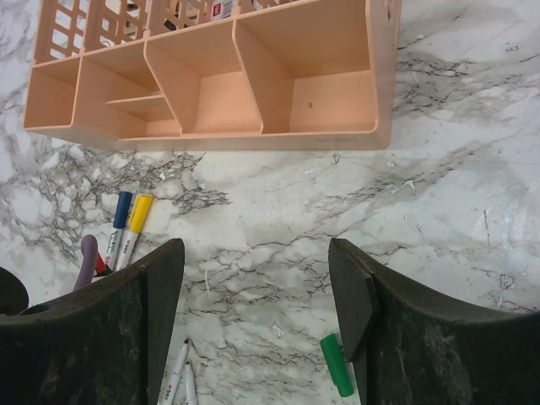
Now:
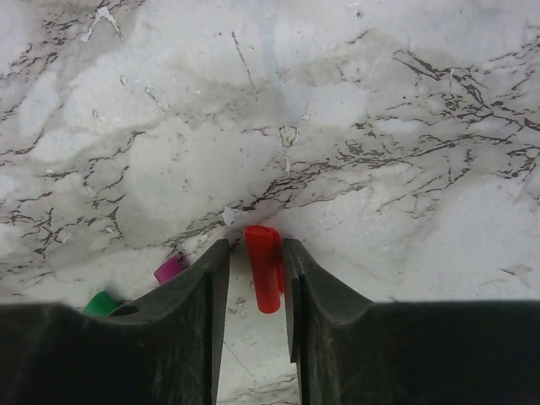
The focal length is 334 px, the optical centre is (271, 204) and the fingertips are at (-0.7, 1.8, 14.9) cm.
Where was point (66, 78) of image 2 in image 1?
[373, 207]
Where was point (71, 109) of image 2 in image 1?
[369, 222]
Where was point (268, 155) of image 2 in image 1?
[486, 289]
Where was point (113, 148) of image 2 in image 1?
[382, 250]
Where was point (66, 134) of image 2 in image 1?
[359, 234]
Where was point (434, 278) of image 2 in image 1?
out of view
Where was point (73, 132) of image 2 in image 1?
[364, 234]
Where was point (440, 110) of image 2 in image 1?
out of view
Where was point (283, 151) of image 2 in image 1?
[499, 290]
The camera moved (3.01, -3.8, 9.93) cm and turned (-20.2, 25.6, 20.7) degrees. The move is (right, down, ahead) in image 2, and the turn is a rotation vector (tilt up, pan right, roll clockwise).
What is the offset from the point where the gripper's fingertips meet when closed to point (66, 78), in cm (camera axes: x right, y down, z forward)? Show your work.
Same point in image 1: (373, 207)
Lens distortion: small
With the camera's turn undone = (373, 207) rotated by (20.2, -25.6, -20.7) degrees = (196, 76)
Disparity in x = 196 - 66 = 130 px
Pixels from centre = 196 - 271 = -75 px
Depth = (focal length × move right - pixels from centre × move ahead) / disparity = (334 × 3.01 - (-75) × 9.93) / 130 = (1005.34 - (-744.75)) / 130 = 1750.09 / 130 = 13.5 cm
Right of the camera = (x - centre x) × depth / focal length = (66 - 271) × 13.5 / 334 = -8.3 cm
Down from the camera = (y - centre y) × depth / focal length = (78 - 204) × 13.5 / 334 = -5.1 cm
Offset = (right, down, depth) - fingertips = (-8.3, -5.1, 13.5) - (-0.7, 1.8, 14.9) = (-7.6, -6.9, -1.4) cm
If I closed now, would that point be between the fingertips? no
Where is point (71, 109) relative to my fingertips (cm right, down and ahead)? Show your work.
Same point in image 1: (369, 222)
Lens distortion: small
With the camera's turn undone = (369, 222) rotated by (20.2, -25.6, -20.7) degrees = (197, 93)
Disparity in x = 197 - 71 = 126 px
Pixels from centre = 197 - 271 = -74 px
Depth = (focal length × move right - pixels from centre × move ahead) / disparity = (334 × 3.01 - (-74) × 9.93) / 126 = (1005.34 - (-734.82)) / 126 = 1740.16 / 126 = 13.8 cm
Right of the camera ≈ -8.4 cm
Down from the camera ≈ -4.0 cm
Offset = (right, down, depth) - fingertips = (-8.4, -4.0, 13.8) - (-0.7, 1.8, 14.9) = (-7.7, -5.8, -1.1) cm
If I closed now, would that point be between the fingertips? no
